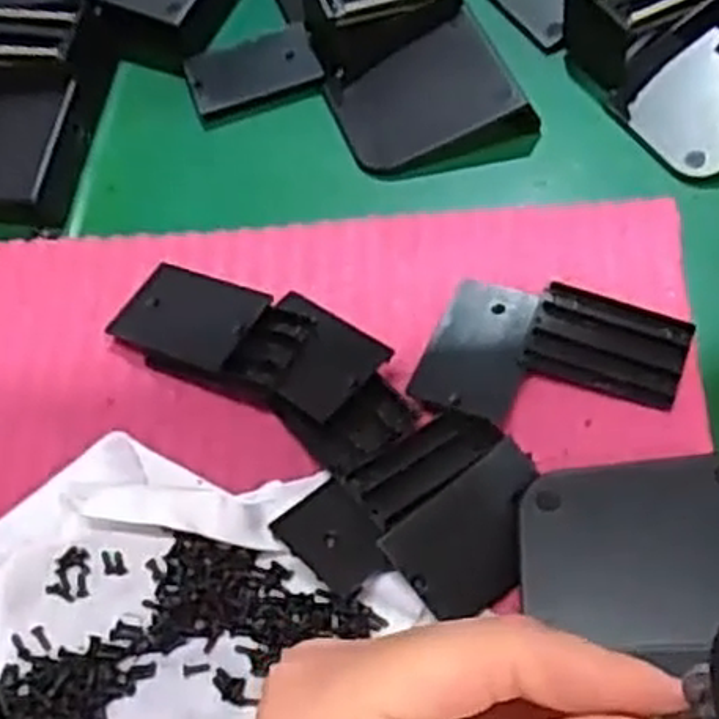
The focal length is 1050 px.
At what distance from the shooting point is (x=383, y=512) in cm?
33.0

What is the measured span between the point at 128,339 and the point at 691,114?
0.24m

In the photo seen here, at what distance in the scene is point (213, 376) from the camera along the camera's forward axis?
0.37 meters

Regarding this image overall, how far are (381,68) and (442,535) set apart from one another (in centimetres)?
22.7

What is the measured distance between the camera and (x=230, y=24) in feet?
1.61

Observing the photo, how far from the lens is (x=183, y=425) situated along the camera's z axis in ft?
1.25

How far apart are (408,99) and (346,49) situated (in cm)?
3.8

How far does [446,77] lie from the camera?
0.44 meters

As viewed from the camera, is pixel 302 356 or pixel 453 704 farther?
pixel 302 356

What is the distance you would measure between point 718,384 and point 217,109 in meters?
0.24

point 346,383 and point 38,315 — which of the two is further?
point 38,315

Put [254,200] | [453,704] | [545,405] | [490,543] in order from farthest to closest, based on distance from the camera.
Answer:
[254,200] → [545,405] → [490,543] → [453,704]

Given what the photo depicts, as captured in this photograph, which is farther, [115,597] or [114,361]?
[114,361]

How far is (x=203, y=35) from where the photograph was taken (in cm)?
48.8

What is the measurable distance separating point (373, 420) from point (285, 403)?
0.104 ft

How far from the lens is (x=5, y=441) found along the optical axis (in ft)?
1.26

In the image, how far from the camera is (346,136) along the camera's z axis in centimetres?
44.6

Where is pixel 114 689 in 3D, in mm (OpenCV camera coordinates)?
(-75, 101, 325)

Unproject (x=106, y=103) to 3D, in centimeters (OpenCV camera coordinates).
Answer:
(-11.0, -11.2, 48.4)

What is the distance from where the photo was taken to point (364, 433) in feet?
1.14

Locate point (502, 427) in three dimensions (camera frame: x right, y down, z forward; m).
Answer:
(0.048, 0.023, 0.350)

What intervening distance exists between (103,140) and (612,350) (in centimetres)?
24.6

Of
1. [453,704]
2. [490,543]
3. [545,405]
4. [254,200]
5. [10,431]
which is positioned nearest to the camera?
[453,704]
